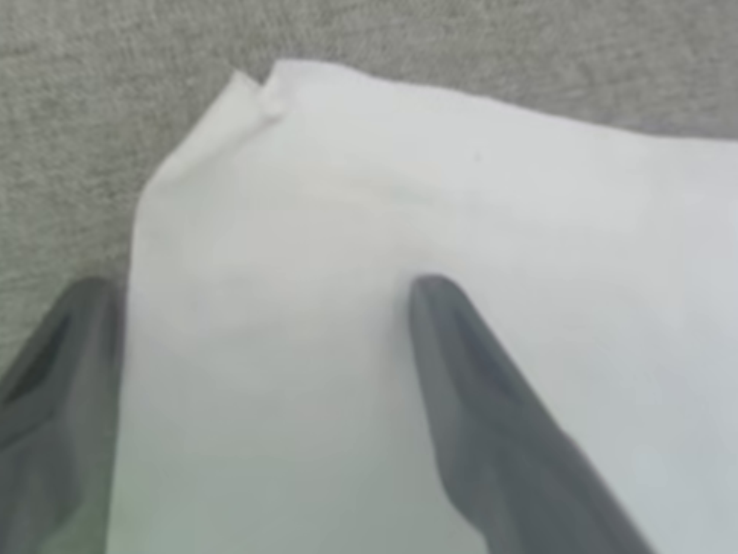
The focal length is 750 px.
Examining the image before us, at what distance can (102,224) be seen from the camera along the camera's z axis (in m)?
0.108

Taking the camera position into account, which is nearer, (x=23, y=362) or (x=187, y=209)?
(x=23, y=362)

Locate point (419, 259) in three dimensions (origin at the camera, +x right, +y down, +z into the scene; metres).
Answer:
(0.007, -0.003, 0.117)

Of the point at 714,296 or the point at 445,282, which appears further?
the point at 714,296

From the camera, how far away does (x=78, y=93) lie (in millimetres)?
109

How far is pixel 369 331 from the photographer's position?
0.114 m

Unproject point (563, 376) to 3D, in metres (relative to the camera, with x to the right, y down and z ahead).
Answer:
(0.030, 0.015, 0.120)

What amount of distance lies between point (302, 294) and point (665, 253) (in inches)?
2.36

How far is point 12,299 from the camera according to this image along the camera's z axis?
0.338 feet

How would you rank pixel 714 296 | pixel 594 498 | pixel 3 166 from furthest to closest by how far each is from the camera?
pixel 714 296 → pixel 3 166 → pixel 594 498

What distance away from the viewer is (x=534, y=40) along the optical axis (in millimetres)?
127

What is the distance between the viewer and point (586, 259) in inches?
4.86

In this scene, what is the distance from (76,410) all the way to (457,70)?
0.079 m

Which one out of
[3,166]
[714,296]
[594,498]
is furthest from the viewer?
[714,296]

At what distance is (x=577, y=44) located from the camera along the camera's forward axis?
12.9 cm

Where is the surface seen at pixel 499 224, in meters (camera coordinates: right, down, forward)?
(0.020, -0.009, 0.121)

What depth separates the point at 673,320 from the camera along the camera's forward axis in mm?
125

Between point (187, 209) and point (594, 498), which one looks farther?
point (187, 209)

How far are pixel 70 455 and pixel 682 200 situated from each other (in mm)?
103

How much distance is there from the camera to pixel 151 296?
10.8cm

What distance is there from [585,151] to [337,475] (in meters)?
0.066

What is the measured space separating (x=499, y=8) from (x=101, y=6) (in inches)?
2.58

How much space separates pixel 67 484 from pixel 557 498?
51 mm
